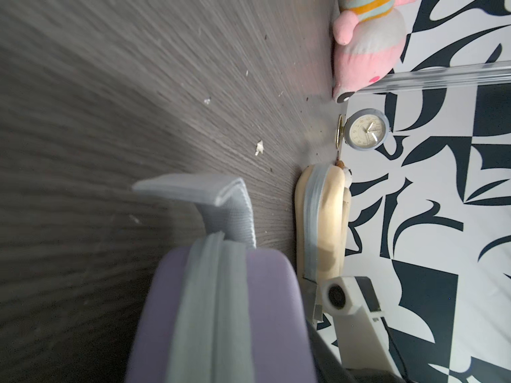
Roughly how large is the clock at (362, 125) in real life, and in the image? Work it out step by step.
Physical span ≈ 8.8 cm
Edge pixels: (352, 115), (381, 144)
Span in the image = √((381 − 352)² + (144 − 115)²) = 41 px
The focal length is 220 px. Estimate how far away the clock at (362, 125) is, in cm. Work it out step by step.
Depth = focal length × physical span ÷ span in the image = 220 × 8.8 ÷ 41 = 47.2 cm
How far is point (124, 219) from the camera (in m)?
0.068
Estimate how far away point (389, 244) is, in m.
0.629
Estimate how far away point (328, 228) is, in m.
0.227
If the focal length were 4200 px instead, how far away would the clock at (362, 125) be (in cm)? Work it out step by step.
Depth = focal length × physical span ÷ span in the image = 4200 × 8.8 ÷ 41 = 901.5 cm
